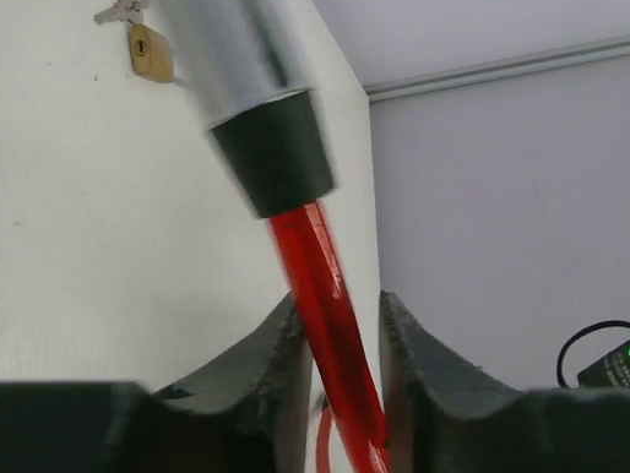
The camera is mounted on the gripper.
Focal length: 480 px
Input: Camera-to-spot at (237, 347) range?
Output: 9.8 cm
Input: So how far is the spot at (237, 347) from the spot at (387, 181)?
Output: 84.9 cm
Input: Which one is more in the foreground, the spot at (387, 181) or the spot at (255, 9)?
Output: the spot at (255, 9)
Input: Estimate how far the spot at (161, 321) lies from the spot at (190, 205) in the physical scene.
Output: 8.7 cm
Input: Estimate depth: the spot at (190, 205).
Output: 34.6 cm
